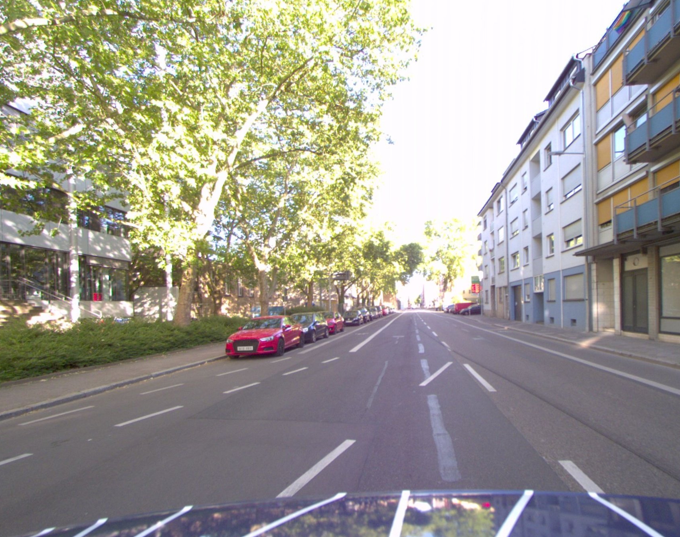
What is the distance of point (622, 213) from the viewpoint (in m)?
13.3

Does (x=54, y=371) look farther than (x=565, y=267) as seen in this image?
No

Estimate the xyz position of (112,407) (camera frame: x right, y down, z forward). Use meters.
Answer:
(-4.23, 2.71, 7.64)

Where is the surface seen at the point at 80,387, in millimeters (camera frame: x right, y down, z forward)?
(-5795, 2812, 9353)

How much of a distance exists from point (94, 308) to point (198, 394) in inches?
941

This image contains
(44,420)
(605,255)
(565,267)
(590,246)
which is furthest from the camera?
(565,267)

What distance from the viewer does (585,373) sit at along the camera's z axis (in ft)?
24.7

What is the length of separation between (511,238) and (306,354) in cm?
2340

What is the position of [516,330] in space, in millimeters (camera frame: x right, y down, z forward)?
(10862, 3759, 20299)

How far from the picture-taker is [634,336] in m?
12.1

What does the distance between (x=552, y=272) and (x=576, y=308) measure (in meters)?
3.87

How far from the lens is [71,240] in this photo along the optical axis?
22.2 metres

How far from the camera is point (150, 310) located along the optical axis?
41002mm

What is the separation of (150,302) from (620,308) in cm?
4123

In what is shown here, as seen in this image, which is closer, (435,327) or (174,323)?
(174,323)

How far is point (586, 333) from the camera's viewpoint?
49.8 ft

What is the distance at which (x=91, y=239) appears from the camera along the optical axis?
93.6 feet

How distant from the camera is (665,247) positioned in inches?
421

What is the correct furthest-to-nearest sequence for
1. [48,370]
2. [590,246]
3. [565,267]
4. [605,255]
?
[565,267] → [590,246] → [605,255] → [48,370]

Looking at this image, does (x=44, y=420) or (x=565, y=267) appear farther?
(x=565, y=267)

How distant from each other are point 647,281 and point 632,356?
4.30 meters

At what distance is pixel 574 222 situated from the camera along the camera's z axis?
57.3ft

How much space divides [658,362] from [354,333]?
17.5m
